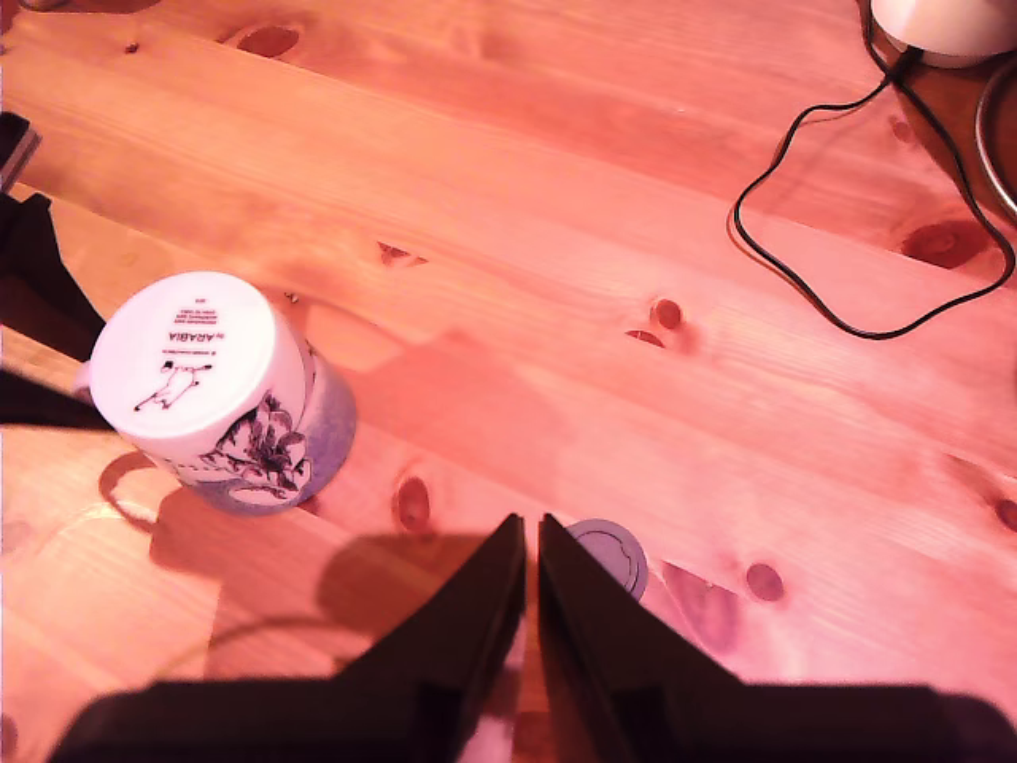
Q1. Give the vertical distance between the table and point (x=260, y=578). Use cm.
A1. About 0.0 centimetres.

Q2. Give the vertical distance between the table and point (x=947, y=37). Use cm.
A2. About 2.2 centimetres.

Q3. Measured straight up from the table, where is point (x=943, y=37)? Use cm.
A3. About 2.1 centimetres.

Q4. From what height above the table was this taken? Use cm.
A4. About 30.8 centimetres.

